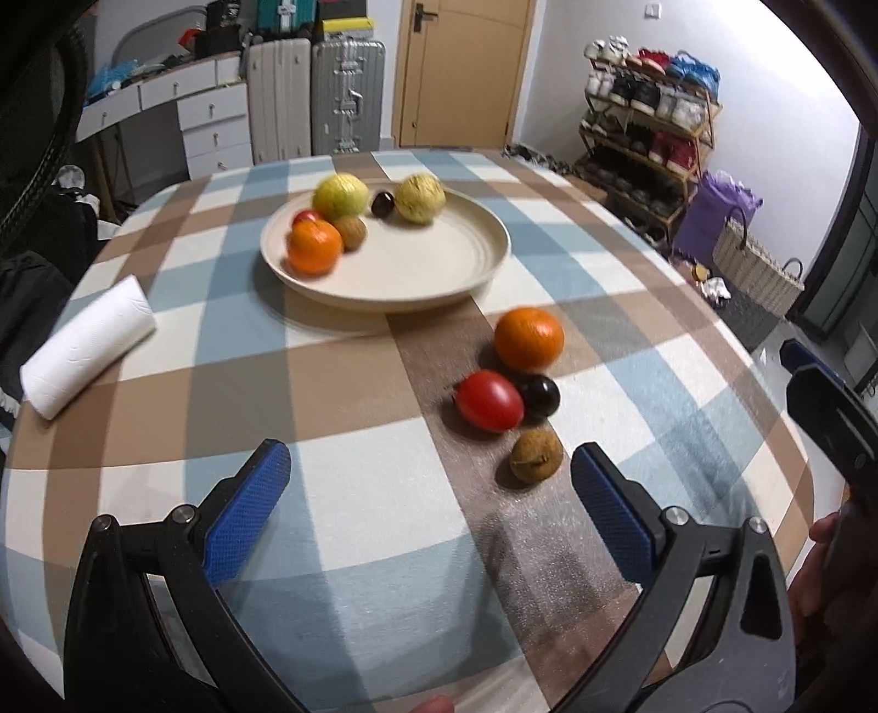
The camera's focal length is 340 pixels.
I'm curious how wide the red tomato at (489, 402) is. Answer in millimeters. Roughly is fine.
approx. 34 millimetres

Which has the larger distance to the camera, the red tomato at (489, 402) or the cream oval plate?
the cream oval plate

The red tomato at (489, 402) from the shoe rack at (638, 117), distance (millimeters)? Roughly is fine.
approx. 1821 millimetres

